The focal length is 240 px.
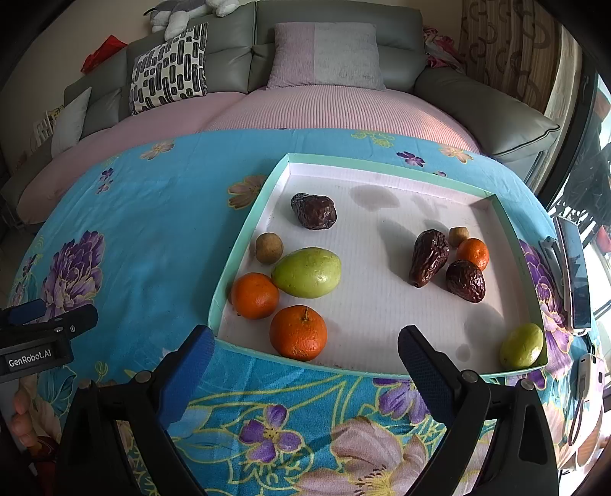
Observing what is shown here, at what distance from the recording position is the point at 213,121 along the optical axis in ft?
1.616

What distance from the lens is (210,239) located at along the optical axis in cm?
23.0

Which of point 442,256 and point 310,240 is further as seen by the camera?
point 310,240

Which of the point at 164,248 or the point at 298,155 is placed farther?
the point at 298,155

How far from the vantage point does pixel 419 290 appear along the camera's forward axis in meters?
0.188

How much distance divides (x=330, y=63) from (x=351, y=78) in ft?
0.287

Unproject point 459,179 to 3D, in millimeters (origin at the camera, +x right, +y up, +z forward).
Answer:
(246, 132, 296)

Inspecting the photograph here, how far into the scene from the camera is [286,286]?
0.551 ft

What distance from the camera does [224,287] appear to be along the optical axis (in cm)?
17.1

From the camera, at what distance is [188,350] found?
83 mm

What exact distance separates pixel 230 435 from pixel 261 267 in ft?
0.464

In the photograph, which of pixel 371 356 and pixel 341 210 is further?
pixel 341 210

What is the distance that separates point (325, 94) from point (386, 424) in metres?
0.702

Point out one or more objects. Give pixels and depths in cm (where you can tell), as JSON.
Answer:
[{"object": "floral blue cloth", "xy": [145, 237], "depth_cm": 23.7}, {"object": "date", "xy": [314, 211], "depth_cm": 20.5}, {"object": "green fruit", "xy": [307, 272], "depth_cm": 16.5}, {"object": "small orange", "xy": [472, 253], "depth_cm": 17.7}, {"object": "grey sofa", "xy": [337, 13]}, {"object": "shallow tray", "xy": [248, 226], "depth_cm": 20.4}]

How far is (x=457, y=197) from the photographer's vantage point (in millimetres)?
254

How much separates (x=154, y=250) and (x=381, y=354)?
0.248 m

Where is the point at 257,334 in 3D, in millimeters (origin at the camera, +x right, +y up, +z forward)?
(-36, -55, 170)

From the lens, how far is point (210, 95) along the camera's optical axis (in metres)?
0.698
